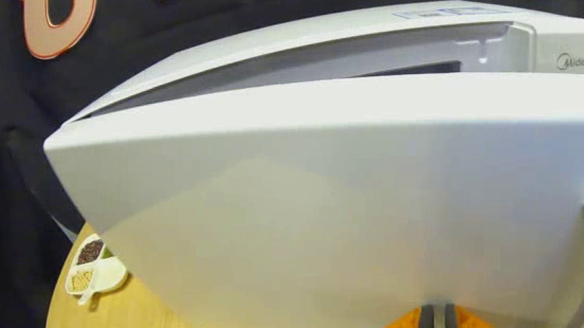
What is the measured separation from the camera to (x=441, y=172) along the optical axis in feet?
0.298

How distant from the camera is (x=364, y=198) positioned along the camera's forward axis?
0.107 metres

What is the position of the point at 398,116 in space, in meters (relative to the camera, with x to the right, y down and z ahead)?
(0.028, -0.015, 0.087)

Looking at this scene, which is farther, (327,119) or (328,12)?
(328,12)

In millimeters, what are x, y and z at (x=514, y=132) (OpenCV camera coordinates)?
(58, -10, 75)

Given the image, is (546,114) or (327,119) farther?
(327,119)

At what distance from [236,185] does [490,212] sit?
0.090 m

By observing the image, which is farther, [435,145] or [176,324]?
[176,324]

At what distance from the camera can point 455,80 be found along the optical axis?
0.295 ft

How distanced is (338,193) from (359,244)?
0.093 ft

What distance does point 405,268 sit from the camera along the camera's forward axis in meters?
0.122

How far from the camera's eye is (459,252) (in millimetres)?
107

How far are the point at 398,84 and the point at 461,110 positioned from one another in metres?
0.024

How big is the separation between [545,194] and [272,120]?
89mm

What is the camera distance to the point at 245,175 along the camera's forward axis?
0.396 feet

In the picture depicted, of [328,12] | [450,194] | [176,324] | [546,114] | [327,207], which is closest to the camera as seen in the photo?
[546,114]

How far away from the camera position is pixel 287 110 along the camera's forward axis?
4.05 inches

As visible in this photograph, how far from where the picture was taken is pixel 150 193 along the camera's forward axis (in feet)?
0.505

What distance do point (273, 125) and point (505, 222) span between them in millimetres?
83

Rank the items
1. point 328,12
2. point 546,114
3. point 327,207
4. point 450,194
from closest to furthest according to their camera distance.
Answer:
point 546,114 → point 450,194 → point 327,207 → point 328,12

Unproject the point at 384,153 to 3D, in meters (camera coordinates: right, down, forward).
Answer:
(0.026, -0.003, 0.094)

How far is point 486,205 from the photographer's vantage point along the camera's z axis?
91 millimetres

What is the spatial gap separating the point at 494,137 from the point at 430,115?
0.063 feet
